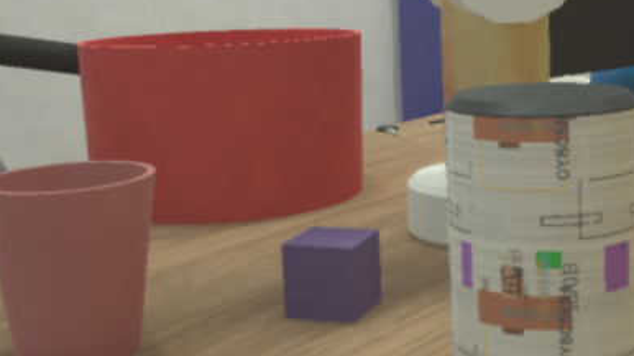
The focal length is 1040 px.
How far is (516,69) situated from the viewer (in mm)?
575

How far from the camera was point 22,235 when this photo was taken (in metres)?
0.422

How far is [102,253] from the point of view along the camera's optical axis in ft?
1.408

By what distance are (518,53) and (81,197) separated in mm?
267

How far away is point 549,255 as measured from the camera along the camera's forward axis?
0.359 meters

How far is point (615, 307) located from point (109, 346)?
0.674 feet

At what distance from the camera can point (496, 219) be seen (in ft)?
1.195

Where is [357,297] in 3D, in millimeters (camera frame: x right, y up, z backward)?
(19, -54, -478)

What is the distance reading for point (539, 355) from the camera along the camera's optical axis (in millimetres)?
367

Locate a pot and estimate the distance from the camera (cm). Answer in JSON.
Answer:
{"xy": [184, 107], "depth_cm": 66.8}

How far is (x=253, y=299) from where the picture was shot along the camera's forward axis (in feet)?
1.711

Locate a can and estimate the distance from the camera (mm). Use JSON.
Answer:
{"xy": [546, 240], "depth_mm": 358}

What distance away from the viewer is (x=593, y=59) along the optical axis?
2.483ft

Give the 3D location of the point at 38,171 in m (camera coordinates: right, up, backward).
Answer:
(-0.122, 0.004, -0.476)
